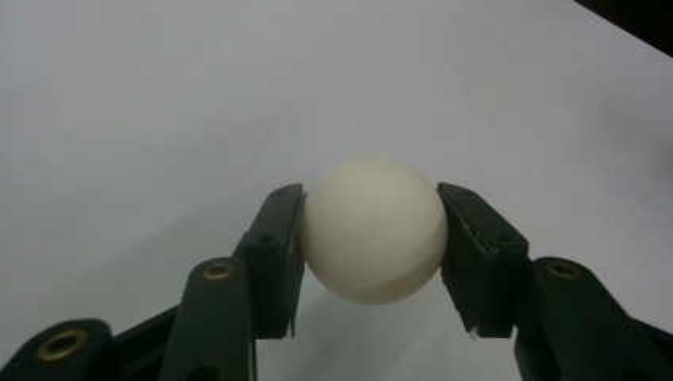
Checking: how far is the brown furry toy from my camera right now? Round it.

I can't tell, because I don't see any brown furry toy.

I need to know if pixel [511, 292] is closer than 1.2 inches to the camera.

no

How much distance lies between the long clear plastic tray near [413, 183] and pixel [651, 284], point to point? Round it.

This photo doesn't show any long clear plastic tray.

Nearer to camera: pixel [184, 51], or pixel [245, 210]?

pixel [245, 210]

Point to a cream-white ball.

[373, 229]

